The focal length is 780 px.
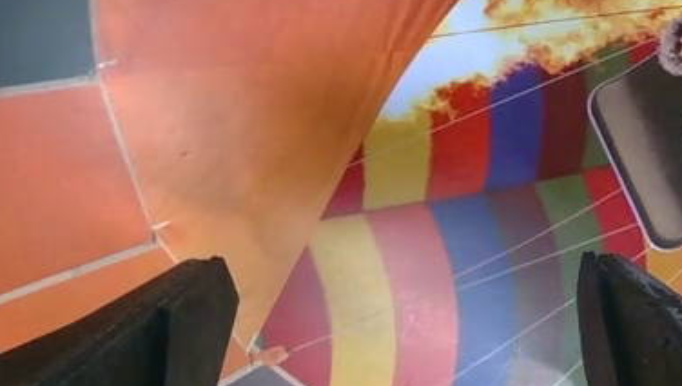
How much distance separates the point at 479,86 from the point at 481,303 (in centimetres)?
4.9

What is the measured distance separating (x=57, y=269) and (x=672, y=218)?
0.435 ft

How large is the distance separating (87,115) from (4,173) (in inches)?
0.89

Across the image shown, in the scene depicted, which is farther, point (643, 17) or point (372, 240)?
point (372, 240)

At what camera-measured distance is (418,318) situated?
0.572 ft

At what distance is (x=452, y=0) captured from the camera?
14.8cm

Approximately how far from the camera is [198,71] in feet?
0.52

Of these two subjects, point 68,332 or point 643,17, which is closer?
point 68,332

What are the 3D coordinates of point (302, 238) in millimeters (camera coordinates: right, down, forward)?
(-8, 9, 170)

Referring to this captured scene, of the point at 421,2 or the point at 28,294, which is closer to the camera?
the point at 421,2

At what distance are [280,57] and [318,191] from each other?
29mm

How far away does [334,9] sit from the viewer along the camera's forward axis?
15.1 cm

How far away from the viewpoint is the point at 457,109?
156 millimetres

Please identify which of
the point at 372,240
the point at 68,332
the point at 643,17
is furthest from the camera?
the point at 372,240

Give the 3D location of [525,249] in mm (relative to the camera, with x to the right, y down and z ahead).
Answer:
(40, 12, 166)

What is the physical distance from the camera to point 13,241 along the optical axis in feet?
0.58

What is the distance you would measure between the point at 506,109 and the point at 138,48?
0.243 ft

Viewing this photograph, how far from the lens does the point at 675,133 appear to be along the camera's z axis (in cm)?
15.3

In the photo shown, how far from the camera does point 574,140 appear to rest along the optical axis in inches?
6.14

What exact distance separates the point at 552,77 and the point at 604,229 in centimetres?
3.6

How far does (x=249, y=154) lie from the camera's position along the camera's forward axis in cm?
16.4

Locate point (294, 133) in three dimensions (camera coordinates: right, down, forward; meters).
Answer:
(-0.009, -0.012, 0.161)

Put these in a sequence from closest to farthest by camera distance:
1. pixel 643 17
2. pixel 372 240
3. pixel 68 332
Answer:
pixel 68 332 → pixel 643 17 → pixel 372 240
